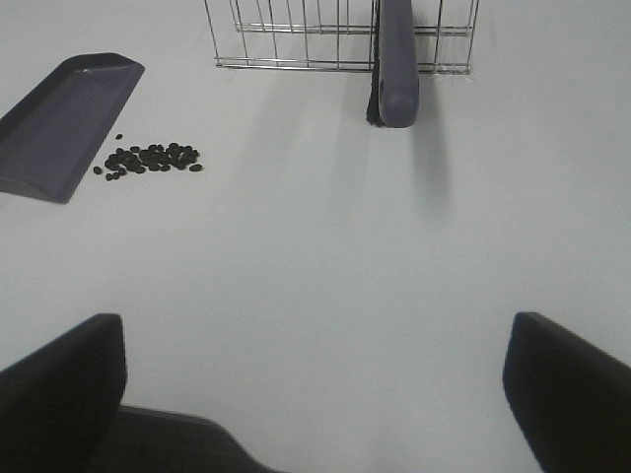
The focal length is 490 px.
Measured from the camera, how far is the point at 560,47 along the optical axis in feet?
1.88

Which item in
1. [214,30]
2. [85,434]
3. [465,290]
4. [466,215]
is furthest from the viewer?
[214,30]

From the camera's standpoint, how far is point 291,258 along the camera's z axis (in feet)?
1.36

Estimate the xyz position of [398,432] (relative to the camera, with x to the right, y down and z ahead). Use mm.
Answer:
(54, 139, 324)

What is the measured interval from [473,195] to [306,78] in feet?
0.80

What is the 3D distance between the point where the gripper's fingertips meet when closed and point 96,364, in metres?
0.05

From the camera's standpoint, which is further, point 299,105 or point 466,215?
point 299,105

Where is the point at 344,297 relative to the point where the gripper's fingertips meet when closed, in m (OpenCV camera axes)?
(0.023, 0.030, 0.267)

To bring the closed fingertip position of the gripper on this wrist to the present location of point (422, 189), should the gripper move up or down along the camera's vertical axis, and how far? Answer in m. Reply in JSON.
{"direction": "up", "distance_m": 0.059}

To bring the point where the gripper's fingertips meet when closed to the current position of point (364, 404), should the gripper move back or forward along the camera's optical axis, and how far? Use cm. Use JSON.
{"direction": "forward", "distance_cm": 21.5}

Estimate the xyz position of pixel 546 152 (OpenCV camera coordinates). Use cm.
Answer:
(21.9, -6.4, 47.1)

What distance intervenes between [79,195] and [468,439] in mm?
395

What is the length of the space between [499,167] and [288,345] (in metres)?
0.26

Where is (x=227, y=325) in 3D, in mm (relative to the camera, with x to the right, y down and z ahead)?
(-68, 82, 379)

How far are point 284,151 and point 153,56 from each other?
246mm

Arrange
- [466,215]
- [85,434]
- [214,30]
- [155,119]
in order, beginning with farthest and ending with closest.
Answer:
[214,30]
[155,119]
[466,215]
[85,434]

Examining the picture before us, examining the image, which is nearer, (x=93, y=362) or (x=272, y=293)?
(x=93, y=362)

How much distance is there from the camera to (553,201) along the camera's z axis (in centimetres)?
43.3

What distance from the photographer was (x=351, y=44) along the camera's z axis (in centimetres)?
60.7

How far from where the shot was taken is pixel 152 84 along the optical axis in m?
0.58

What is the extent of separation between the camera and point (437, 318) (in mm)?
371

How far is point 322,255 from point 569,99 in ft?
1.04

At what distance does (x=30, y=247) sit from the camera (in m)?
0.44

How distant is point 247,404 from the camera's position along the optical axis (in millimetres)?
341

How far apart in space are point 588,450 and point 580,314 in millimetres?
313

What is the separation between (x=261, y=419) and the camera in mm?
334

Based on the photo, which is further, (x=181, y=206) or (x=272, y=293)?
(x=181, y=206)
